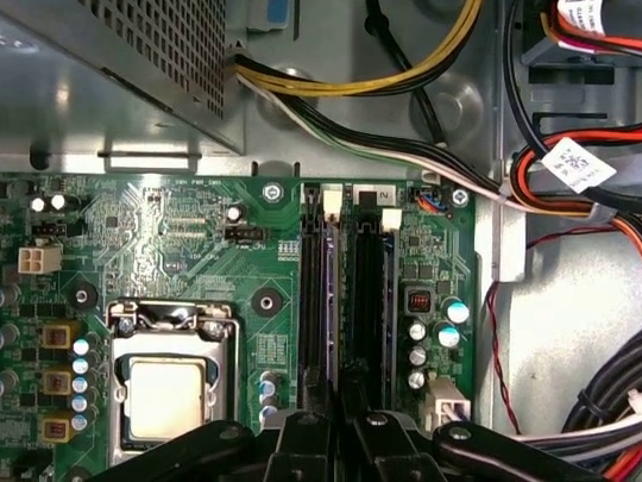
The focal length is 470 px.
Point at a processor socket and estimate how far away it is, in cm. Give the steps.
Pixel: (169, 398)
Edges: (111, 382), (238, 379)
Size in pixels = sqrt((238 - 111)**2 + (382 - 379)**2) = 127 px
Real size ~ 4.9 cm
Distance from the camera = focal length * real size / size in pixels = 470 * 4.9 / 127 = 18.1 cm
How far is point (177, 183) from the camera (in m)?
0.188
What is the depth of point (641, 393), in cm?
12.9
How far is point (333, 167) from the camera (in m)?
0.192
